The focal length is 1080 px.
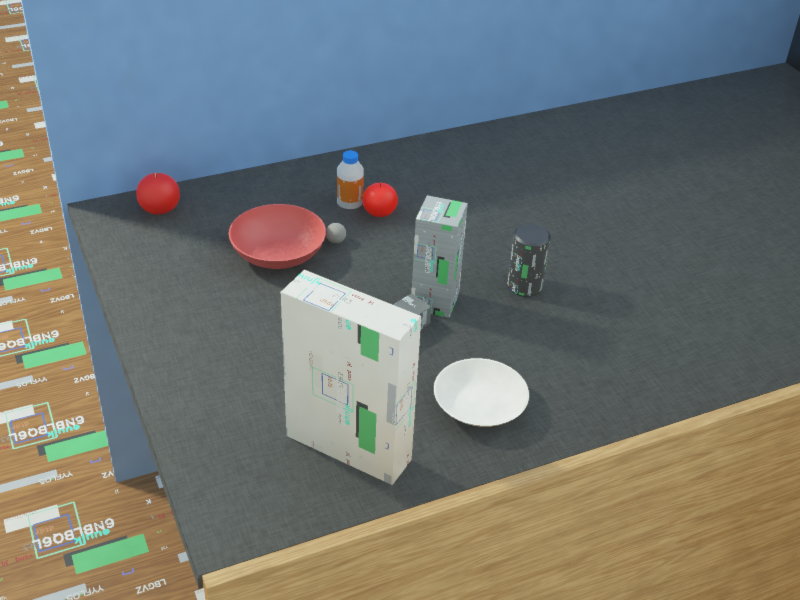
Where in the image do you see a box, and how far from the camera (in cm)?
[439,253], 184.3 cm

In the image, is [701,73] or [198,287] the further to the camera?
[701,73]

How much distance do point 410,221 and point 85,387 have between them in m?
1.244

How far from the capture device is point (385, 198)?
211.5cm

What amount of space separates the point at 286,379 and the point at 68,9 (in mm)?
821

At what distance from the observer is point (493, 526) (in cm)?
148.9

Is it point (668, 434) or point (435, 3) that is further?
point (435, 3)

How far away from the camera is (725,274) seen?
2.057 metres

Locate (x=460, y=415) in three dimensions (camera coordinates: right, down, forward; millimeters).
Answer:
(97, 186, 1734)

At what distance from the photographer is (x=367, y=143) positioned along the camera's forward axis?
236.5 cm

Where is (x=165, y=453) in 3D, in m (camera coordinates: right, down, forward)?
(-0.360, 0.236, 1.656)

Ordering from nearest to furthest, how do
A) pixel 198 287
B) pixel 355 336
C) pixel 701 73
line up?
1. pixel 355 336
2. pixel 198 287
3. pixel 701 73

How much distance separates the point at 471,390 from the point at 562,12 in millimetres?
1003

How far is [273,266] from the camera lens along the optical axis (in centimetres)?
196.8

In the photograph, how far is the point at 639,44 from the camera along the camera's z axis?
2.512 m

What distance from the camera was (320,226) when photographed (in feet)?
6.736

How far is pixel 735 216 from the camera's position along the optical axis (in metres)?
2.208

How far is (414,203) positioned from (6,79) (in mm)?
2645
